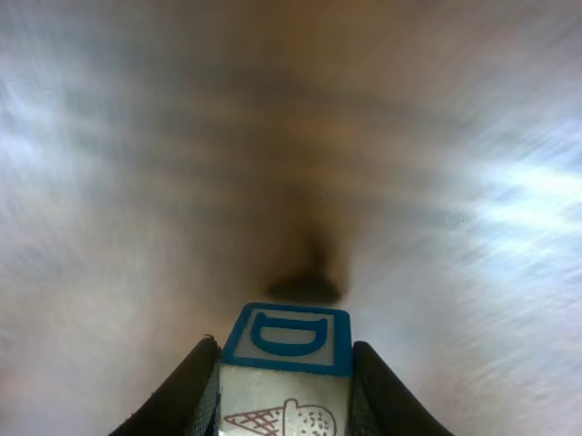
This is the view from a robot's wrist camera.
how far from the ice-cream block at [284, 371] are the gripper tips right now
19 millimeters
